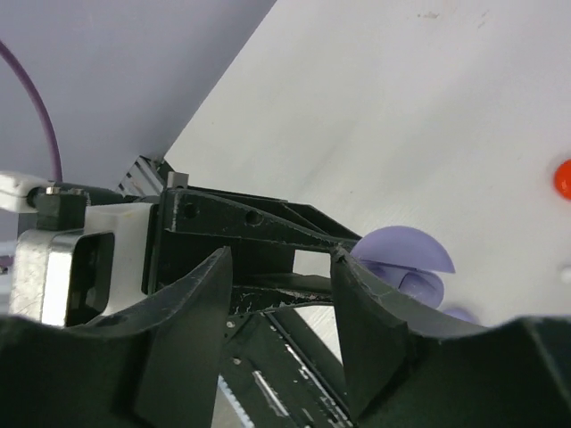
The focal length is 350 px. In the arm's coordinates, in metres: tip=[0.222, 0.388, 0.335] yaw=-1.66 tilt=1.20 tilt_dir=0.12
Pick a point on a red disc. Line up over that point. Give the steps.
Red disc: at (562, 178)
Where the gripper would land: (406, 287)
Gap right in the image ≈ 0.169 m
Gap up in the image ≈ 0.105 m
Image right, in the arm's axes = (cos(yaw), sin(yaw)) = (cos(-1.66), sin(-1.66)) = (-0.089, -0.996)
Image up, in the arm's axes = (-sin(yaw), cos(yaw)) = (0.996, -0.089)
Move = gap right × image right + gap up × image up = 0.169 × (-0.089, -0.996) + 0.105 × (0.996, -0.089) = (0.090, -0.178) m
Goal = tip + move = (0.222, 0.388) + (0.090, -0.178) = (0.312, 0.210) m
Length of the move = √(0.090² + (-0.178)²) = 0.199 m
Lined up before moving (within 0.02 m)? 0.199 ≥ 0.02, so no
